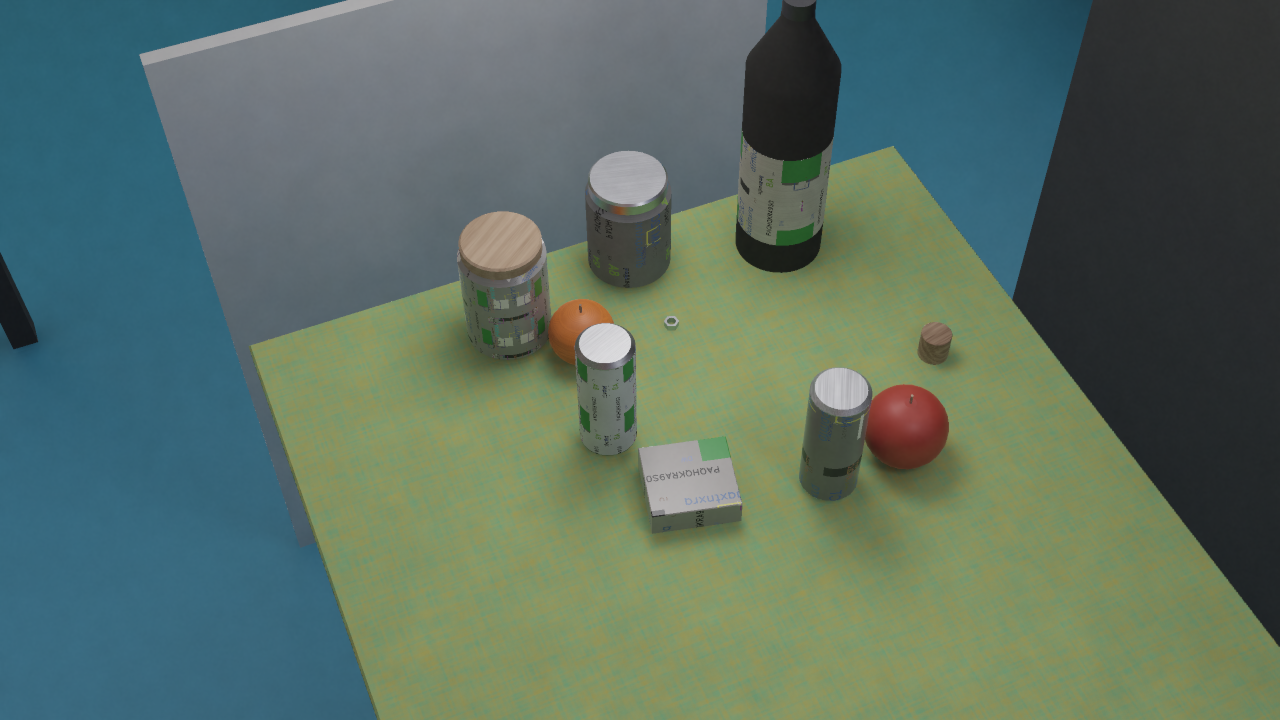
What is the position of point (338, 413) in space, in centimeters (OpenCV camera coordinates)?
(-28.5, 5.1, 147.1)

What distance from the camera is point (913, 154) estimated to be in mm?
2901

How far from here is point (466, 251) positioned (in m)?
1.42

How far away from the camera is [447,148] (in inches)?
74.54

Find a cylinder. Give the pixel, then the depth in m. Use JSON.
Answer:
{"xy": [934, 343], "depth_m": 1.481}

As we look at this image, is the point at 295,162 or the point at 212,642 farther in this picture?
the point at 212,642

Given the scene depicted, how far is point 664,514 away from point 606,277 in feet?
0.98

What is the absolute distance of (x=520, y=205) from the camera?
2.02 m

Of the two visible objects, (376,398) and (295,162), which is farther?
(295,162)

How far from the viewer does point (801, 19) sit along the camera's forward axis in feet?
4.49

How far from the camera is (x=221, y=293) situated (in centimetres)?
191.8

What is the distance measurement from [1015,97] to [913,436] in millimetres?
1789

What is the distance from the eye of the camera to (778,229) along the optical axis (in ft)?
5.03

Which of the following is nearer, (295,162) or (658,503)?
(658,503)

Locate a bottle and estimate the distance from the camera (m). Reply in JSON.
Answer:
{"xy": [786, 141], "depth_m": 1.442}

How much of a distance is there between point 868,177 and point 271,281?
0.76 meters

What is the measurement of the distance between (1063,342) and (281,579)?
1.18m

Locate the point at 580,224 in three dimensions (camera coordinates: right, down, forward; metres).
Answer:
(-0.080, -0.182, 2.088)

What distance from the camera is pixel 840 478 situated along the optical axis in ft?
4.50
